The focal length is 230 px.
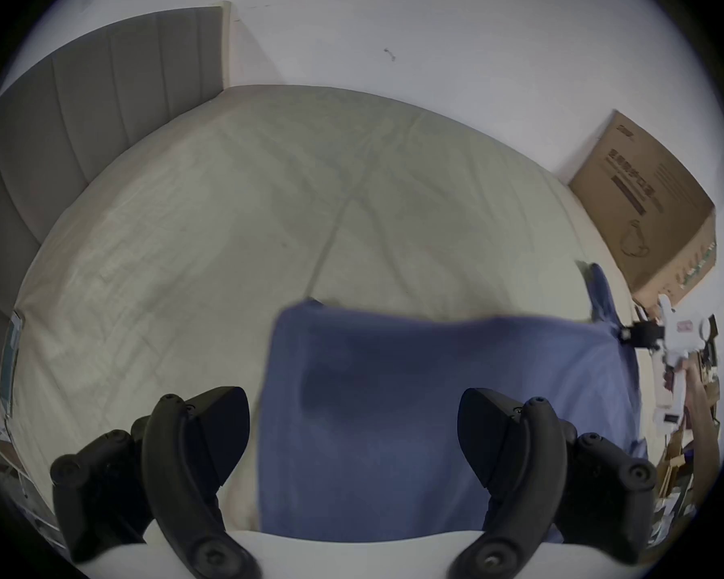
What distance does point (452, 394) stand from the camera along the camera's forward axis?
160mm

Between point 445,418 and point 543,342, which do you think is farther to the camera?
point 543,342

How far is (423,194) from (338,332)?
222 mm

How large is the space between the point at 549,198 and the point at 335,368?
2.216 ft

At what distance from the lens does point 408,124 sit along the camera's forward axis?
0.452 metres

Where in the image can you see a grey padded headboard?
(91,119)

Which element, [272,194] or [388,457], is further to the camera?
[272,194]

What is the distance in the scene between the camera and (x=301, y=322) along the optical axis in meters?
0.165

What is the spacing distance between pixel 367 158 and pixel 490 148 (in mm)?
490

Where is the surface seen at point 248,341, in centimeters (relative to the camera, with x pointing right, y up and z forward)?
(-8.1, -3.8, 15.0)

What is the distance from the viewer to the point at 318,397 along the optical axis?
0.461 ft

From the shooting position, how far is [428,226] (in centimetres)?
25.1

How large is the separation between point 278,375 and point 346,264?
10.9 cm

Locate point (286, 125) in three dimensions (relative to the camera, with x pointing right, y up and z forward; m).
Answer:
(-0.138, 0.306, 0.340)

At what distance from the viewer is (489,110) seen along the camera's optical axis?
22.55 inches

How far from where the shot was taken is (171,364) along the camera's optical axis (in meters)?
0.125

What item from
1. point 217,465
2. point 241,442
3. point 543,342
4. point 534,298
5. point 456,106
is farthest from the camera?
point 456,106

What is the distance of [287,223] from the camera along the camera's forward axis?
212mm
